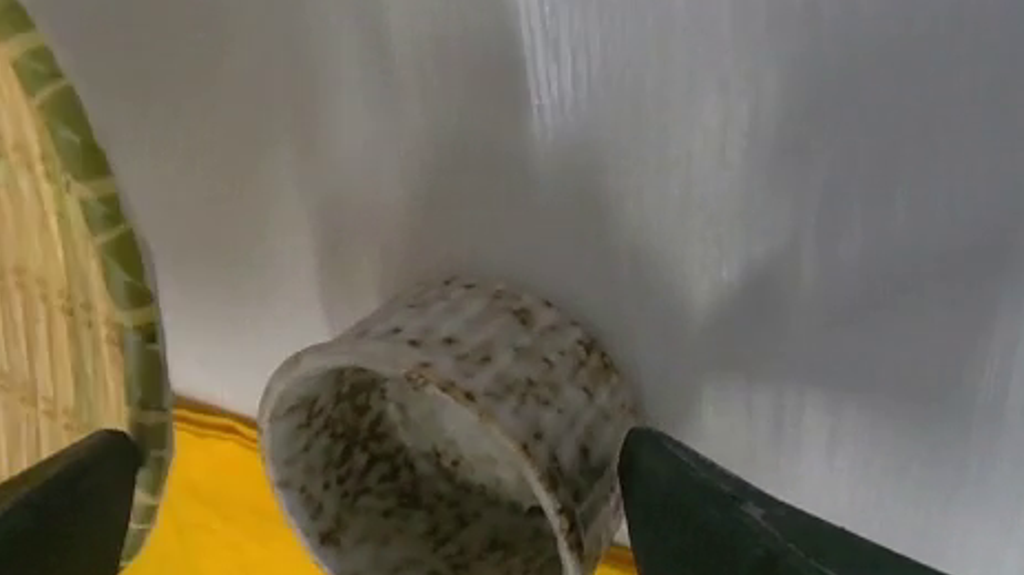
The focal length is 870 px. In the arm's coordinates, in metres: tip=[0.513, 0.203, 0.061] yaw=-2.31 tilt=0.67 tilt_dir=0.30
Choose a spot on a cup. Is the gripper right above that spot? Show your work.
Cup: at (439, 443)
Going straight down, the gripper lands at: (490, 337)
Error right in the image: about -0.005 m
Error up in the image: about -0.024 m
Image right, in the arm's axes = (cos(yaw), sin(yaw)) = (cos(-2.31), sin(-2.31)) = (-0.674, -0.739)
Image up, in the arm's axes = (-sin(yaw), cos(yaw)) = (0.739, -0.674)
Move = error right * image right + error up * image up = -0.005 * (-0.674, -0.739) + (-0.024) * (0.739, -0.674) = (-0.014, 0.020) m
New position = tip + move = (0.513, 0.203) + (-0.014, 0.020) = (0.499, 0.223) m
Distance to move = sqrt((-0.014)^2 + 0.020^2) = 0.024 m
Lined up (within 0.02 m)? 0.024 >= 0.02, so no
